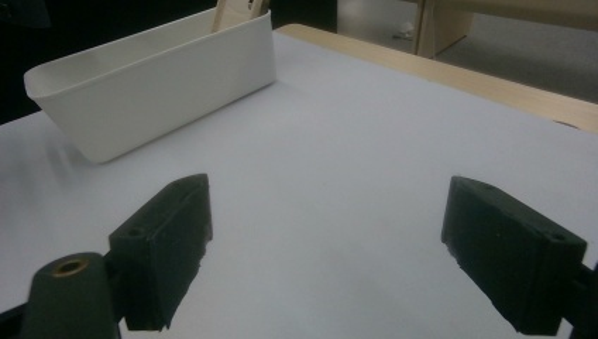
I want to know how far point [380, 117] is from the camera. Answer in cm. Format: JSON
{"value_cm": 35.7}

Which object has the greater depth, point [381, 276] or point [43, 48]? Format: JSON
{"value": "point [43, 48]"}

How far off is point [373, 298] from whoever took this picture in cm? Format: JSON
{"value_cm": 21.0}

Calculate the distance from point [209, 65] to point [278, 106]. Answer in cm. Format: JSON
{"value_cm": 9.7}

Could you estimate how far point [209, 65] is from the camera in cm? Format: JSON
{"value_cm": 36.3}

